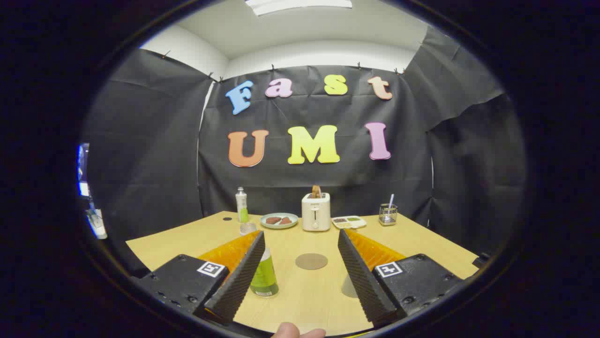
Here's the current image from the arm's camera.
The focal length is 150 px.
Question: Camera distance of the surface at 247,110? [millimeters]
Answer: 1011 millimeters

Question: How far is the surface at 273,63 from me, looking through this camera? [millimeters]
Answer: 1023 millimeters

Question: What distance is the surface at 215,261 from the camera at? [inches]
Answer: 3 inches

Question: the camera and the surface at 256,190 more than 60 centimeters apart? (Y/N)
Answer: Y

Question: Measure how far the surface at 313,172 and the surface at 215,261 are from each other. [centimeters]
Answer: 88 centimeters

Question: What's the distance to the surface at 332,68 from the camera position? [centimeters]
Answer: 95 centimeters

